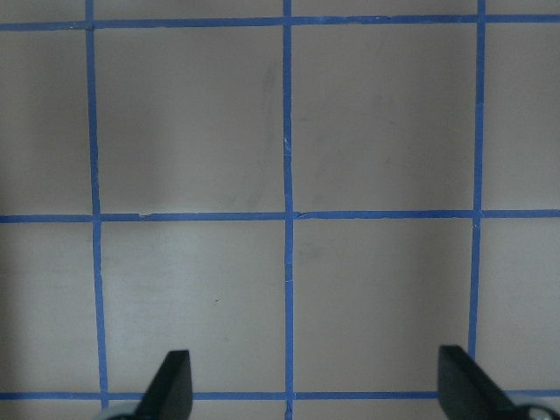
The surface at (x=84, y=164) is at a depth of 52 centimeters.
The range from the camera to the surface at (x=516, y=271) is 52 centimeters.
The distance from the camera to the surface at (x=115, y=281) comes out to 53 centimeters.
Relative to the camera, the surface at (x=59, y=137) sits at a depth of 51 centimeters.
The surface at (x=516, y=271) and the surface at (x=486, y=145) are 17 centimeters apart.
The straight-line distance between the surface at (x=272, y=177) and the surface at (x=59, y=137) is 28 centimeters.
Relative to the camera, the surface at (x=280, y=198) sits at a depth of 52 centimeters.
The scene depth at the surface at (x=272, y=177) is 52 centimeters.
